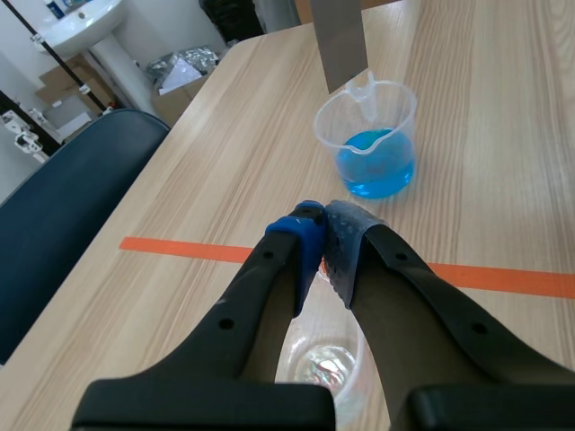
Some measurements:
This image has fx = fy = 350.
The point at [535, 382] is less than 8 cm from camera, true?
A) No B) Yes
B
I'd like the distance from the camera to the point at [410, 374].
A) 2.0 cm B) 4.1 cm C) 8.1 cm
C
Estimate the distance between the camera and the point at [132, 20].
A) 366.0 cm B) 127.0 cm C) 621.3 cm D) 215.6 cm
D
Which of these two is further from the camera: the point at [165, 236], the point at [411, 171]?
A) the point at [165, 236] B) the point at [411, 171]
A
